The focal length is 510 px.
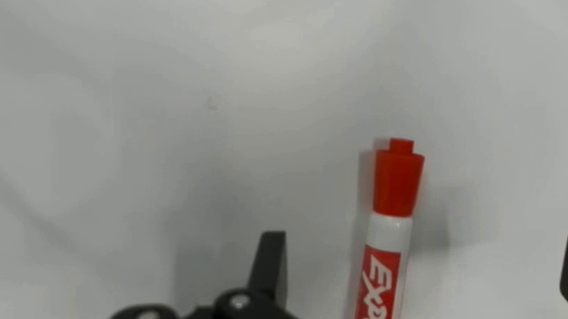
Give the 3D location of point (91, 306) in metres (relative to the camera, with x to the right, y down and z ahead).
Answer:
(-0.074, 0.057, 0.201)

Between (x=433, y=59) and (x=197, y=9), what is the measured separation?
0.089 m

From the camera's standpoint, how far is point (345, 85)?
0.639 ft

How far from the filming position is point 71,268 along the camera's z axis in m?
0.199

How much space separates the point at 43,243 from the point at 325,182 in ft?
0.352

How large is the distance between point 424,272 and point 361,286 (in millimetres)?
29

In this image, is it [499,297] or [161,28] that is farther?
[499,297]

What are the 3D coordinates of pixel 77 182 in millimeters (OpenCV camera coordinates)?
(-75, 9, 194)

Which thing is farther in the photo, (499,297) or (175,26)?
(499,297)

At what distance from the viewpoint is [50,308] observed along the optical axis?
0.200m

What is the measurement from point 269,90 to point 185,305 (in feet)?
0.296

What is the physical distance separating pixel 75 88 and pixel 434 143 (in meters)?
0.134

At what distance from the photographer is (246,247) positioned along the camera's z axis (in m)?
0.201

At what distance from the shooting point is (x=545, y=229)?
8.21 inches

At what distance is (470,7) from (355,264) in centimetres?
10.9

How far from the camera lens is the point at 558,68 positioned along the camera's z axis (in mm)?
199

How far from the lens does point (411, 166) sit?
188mm

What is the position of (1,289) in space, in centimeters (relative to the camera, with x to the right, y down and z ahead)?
(-10.5, 4.9, 19.8)

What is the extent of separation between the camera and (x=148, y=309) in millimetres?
110

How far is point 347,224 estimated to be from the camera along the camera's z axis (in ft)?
0.664
